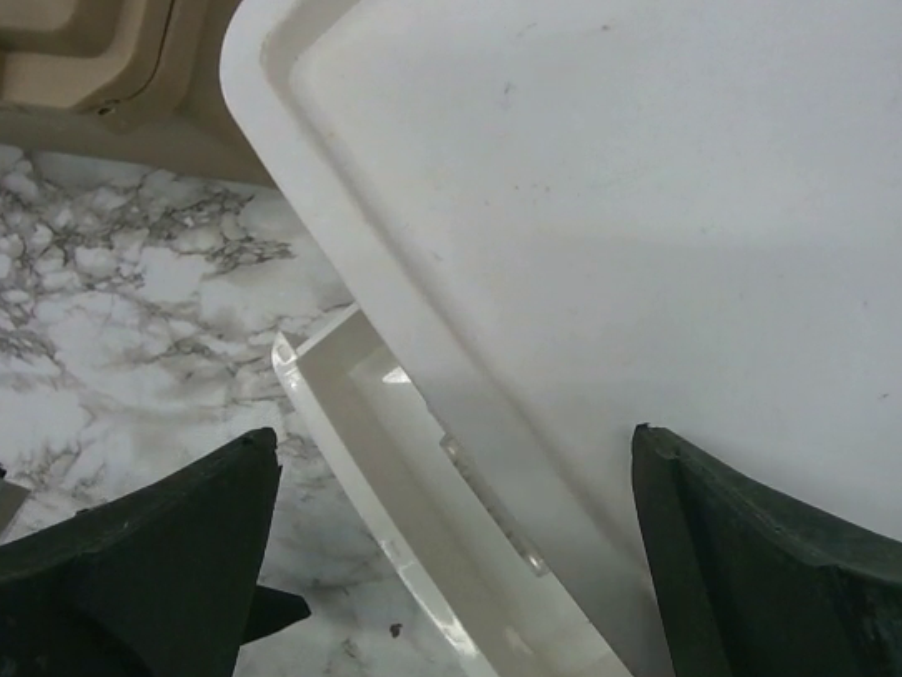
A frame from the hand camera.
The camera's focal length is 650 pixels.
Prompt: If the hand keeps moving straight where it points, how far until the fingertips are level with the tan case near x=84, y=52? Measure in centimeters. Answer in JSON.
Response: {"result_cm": 19.1}

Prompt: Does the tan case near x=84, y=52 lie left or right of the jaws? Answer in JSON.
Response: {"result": "left"}

